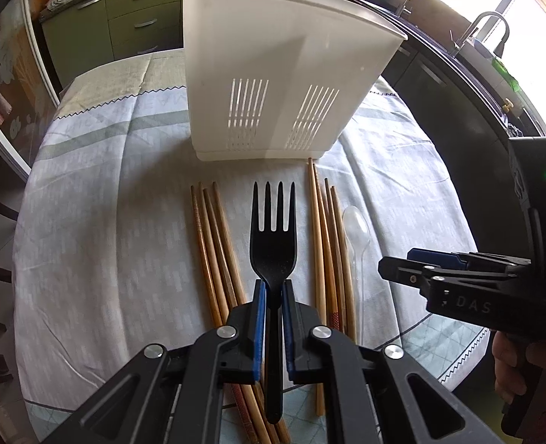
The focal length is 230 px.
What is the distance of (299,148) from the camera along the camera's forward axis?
0.214m

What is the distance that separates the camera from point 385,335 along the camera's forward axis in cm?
18.1

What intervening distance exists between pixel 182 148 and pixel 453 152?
87.4 centimetres

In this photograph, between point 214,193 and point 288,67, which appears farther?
point 214,193

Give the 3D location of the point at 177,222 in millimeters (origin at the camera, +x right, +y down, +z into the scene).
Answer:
(-79, 0, 183)

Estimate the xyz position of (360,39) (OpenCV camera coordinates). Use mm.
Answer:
(54, -113, 103)

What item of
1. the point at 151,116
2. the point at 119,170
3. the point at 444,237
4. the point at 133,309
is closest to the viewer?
the point at 133,309

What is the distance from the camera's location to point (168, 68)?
0.860ft

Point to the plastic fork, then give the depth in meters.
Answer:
[273,247], 0.128 meters

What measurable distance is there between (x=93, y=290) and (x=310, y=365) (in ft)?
0.591

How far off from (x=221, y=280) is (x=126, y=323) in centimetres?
8.8

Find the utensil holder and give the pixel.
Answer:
(274, 77)

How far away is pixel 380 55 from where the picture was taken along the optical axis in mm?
115

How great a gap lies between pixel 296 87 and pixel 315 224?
0.116 metres

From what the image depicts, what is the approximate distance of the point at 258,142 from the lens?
19.7 centimetres

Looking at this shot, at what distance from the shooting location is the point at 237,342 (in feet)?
0.235

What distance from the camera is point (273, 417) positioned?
0.234 feet

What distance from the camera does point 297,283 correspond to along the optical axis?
18.5 centimetres
